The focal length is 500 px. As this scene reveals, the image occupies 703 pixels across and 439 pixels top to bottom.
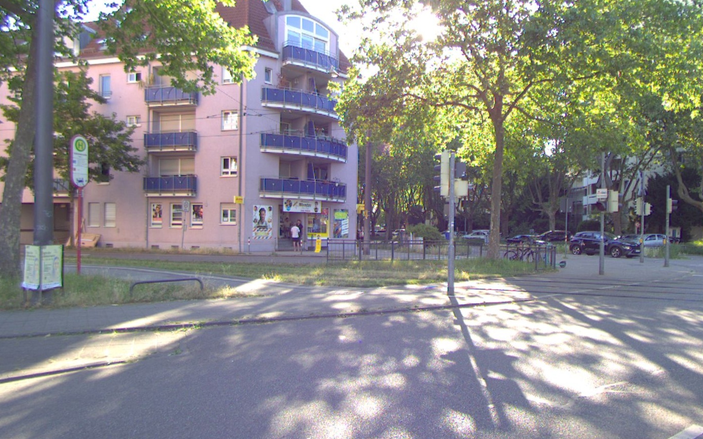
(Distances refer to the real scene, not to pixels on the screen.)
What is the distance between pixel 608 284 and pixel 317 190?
22022mm

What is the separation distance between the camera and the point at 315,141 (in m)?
33.3

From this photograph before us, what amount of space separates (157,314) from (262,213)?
23196 millimetres

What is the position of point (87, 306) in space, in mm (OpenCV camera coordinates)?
(-5108, 1630, 9971)

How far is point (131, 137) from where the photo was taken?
3359cm

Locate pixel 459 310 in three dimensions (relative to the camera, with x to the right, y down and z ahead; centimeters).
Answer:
(212, 171, 968)

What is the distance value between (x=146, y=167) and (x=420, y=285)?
2511 cm

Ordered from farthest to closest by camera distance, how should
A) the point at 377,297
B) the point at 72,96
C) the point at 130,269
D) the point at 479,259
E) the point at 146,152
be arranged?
the point at 146,152, the point at 72,96, the point at 479,259, the point at 130,269, the point at 377,297

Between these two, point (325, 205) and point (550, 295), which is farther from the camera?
point (325, 205)

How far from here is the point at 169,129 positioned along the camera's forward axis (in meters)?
32.0

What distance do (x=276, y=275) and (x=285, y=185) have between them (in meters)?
17.5

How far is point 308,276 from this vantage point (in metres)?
15.0

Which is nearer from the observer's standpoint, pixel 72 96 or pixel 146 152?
pixel 72 96

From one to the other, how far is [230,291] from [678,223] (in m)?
53.9

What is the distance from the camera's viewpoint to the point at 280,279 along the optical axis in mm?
14622

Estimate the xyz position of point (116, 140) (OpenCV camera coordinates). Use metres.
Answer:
(-13.56, -4.37, 29.78)

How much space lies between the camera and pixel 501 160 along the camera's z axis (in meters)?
24.1

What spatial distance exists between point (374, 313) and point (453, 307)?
1818mm

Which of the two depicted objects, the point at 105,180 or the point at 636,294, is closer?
the point at 636,294

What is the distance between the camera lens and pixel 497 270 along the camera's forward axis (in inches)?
692

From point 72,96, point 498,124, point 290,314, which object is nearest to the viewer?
point 290,314

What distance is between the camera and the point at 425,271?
1654 centimetres

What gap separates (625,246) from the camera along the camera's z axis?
95.2 ft
